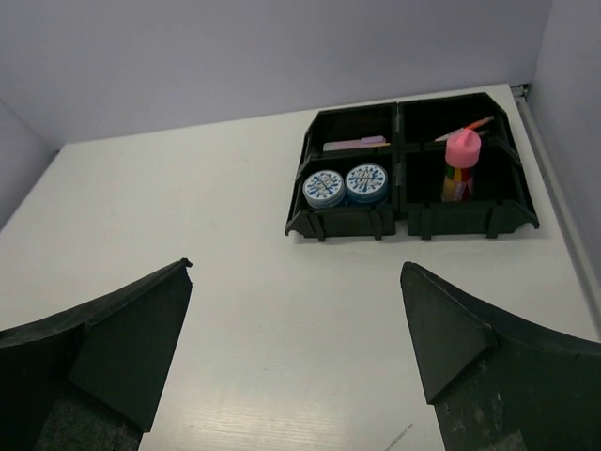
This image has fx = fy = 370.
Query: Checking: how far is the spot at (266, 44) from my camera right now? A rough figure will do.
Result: 72 cm
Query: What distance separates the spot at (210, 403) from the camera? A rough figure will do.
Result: 48 cm
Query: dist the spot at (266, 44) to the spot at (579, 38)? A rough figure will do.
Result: 52 cm
